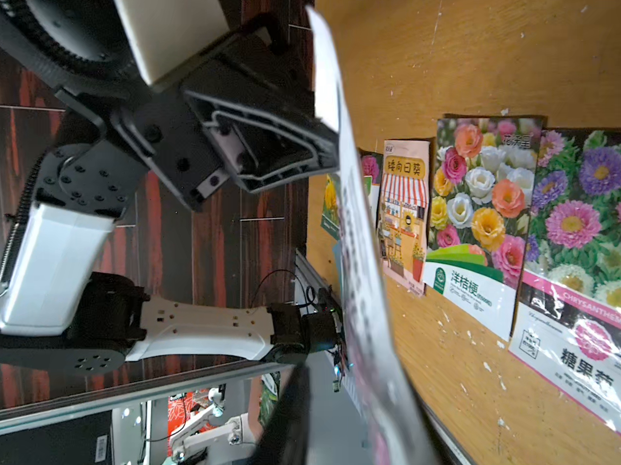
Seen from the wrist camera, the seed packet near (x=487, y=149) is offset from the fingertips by 13.3 centimetres to the right.
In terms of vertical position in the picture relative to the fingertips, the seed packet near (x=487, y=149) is further up.
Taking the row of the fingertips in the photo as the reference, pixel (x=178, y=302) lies above it.
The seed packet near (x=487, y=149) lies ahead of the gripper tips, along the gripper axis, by 22.1 centimetres.
